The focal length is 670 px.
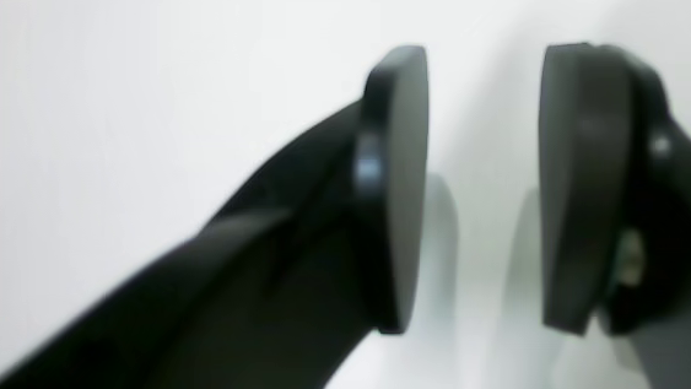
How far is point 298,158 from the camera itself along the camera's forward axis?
9.5 cm

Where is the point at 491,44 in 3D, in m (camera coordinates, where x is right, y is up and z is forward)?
(0.039, 0.041, 0.175)

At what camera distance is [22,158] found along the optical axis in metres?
0.211

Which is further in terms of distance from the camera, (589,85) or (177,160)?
(177,160)

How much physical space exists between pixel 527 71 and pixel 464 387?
86 mm

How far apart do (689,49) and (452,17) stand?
0.065 m

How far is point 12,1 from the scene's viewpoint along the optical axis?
212 millimetres

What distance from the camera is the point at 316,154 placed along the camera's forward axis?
9.5cm

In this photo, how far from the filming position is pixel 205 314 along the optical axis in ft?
0.231

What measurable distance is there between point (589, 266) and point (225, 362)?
47 millimetres

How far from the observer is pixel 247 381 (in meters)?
0.078

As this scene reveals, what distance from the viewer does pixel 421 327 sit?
0.603ft

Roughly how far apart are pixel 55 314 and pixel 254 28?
9.5cm

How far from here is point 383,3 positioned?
0.183 metres

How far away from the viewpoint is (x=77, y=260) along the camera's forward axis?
208 mm

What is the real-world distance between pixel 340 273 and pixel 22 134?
148 millimetres

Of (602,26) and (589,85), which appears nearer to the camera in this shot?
(589,85)

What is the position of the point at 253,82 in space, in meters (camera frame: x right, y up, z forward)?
(-0.024, 0.031, 0.193)

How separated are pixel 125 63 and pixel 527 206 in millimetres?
118

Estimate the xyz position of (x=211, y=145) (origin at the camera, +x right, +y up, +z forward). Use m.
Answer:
(-0.035, 0.014, 0.197)
